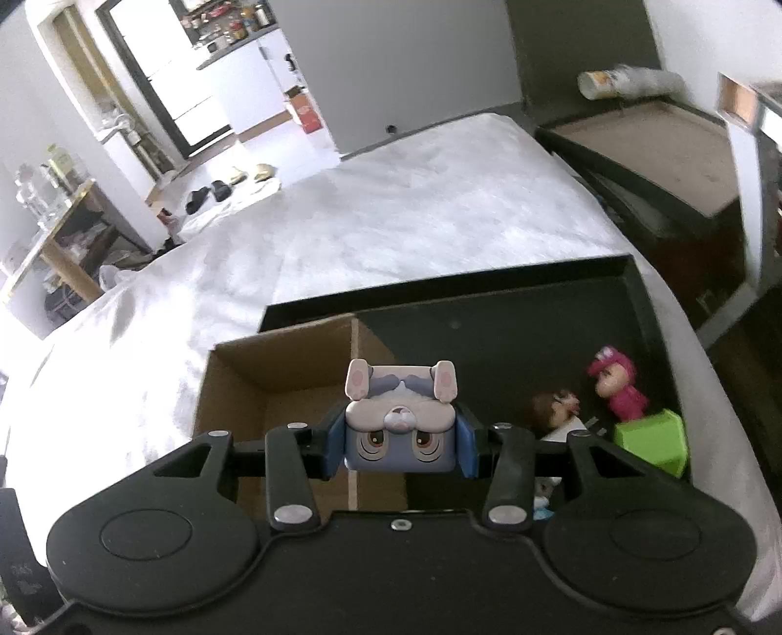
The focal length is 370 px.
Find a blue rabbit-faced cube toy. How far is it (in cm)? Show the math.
Location: (400, 430)
Edge pixels: (344, 414), (456, 416)
Size in pixels = sqrt((456 - 344)^2 + (416 - 414)^2) = 112 px
Real size: about 3.6 cm
Depth = focal length * real size / size in pixels = 370 * 3.6 / 112 = 11.9 cm
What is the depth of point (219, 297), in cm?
51.1
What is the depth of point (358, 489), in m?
0.194
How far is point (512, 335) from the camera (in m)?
0.320
